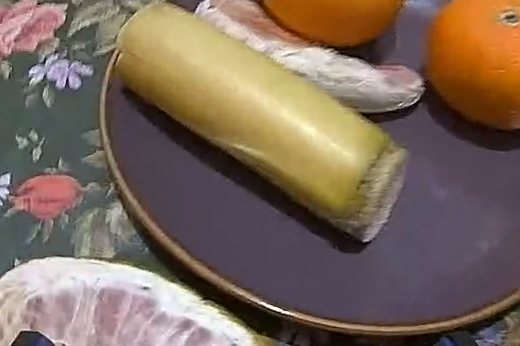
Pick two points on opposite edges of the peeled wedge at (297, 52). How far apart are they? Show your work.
Actual size ≈ 9.8 cm
Endpoints: (196, 9), (414, 103)
Size in the image = sqrt((414 - 196)^2 + (103 - 9)^2) = 237 px
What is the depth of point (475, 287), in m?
0.16
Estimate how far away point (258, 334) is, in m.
0.16
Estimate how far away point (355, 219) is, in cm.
16.0
